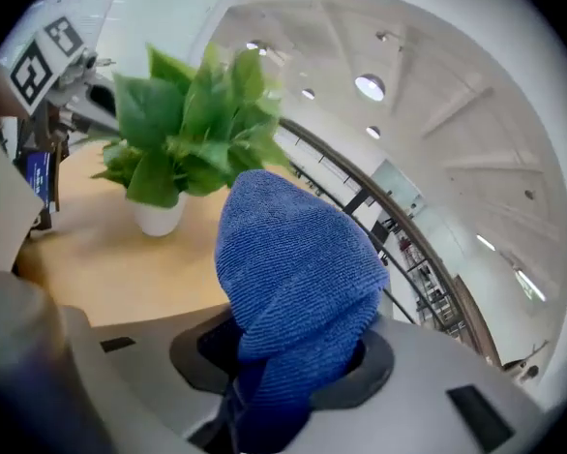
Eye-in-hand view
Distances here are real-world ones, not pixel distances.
| spatial distance the point at (392, 155) to the point at (326, 133) | 7.7 feet |
| pixel of the white pot | (162, 214) |
| the point at (293, 213) camera depth | 0.3 feet |
| cloth (x, y) | (296, 261) |
